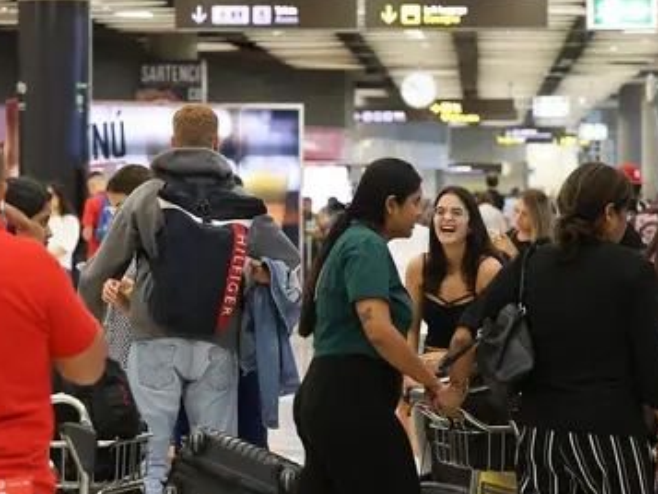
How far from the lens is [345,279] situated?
6446 millimetres

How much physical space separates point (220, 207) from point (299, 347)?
56.5ft

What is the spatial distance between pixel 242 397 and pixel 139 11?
973 inches

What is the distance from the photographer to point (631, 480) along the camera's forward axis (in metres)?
6.08

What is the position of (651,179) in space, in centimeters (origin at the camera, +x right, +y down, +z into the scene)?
(655, -136, 4805)

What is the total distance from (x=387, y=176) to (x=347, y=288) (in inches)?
14.0

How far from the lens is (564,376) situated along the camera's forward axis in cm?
609

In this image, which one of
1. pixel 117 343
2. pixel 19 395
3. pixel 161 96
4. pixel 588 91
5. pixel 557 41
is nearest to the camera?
pixel 19 395

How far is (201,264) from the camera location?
7.11m

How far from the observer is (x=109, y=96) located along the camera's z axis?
38.4 metres

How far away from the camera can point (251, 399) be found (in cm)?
779

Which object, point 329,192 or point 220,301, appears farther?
point 329,192

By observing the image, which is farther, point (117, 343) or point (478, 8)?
point (478, 8)

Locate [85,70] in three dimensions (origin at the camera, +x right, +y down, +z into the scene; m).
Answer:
(-2.53, -1.83, 24.63)

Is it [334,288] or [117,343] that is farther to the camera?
[117,343]

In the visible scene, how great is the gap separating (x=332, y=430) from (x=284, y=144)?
17.2 m

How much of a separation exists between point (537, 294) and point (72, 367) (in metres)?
1.86

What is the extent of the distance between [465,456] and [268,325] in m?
0.95

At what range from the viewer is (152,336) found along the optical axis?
7.23 metres

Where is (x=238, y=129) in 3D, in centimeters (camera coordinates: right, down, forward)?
(-89, -116, 2338)

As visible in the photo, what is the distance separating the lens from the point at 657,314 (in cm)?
606

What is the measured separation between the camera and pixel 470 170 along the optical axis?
79976 millimetres

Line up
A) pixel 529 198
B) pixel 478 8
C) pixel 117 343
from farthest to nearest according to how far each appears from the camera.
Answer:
pixel 478 8
pixel 529 198
pixel 117 343
